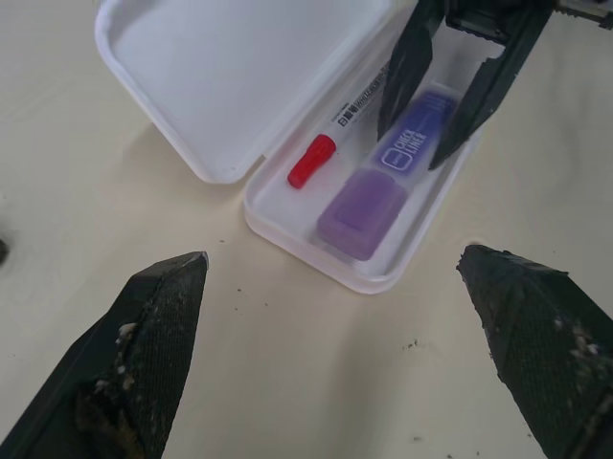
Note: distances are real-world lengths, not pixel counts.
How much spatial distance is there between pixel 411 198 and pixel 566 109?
0.422ft

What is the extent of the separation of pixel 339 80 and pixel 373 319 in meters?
0.15

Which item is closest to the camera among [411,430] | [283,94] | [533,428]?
[533,428]

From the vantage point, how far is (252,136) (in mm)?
195

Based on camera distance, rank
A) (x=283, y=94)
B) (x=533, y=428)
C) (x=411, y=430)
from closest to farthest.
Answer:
(x=533, y=428), (x=411, y=430), (x=283, y=94)

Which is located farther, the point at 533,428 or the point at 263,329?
the point at 263,329

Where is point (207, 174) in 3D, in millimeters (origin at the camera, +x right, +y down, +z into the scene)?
(-46, -27, 176)

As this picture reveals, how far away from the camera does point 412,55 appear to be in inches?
7.61

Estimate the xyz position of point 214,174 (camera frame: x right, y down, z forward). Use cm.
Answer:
(-4.4, -2.8, 17.9)

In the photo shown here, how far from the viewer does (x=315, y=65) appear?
22.2cm

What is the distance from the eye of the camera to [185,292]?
0.273 ft

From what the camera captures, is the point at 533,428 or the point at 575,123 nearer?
the point at 533,428

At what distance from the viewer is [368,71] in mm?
244

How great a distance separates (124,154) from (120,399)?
188 mm

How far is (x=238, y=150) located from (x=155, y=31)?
63 millimetres

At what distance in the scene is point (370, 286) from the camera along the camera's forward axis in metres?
0.18

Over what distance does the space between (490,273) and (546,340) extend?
22mm

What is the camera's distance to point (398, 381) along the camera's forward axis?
165mm

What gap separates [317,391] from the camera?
0.529 feet

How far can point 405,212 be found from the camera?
0.655ft

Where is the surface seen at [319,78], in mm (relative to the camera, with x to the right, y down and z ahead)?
(8, -92, 224)

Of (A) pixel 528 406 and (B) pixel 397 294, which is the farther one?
(B) pixel 397 294

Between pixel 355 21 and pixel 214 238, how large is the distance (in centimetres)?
16.6
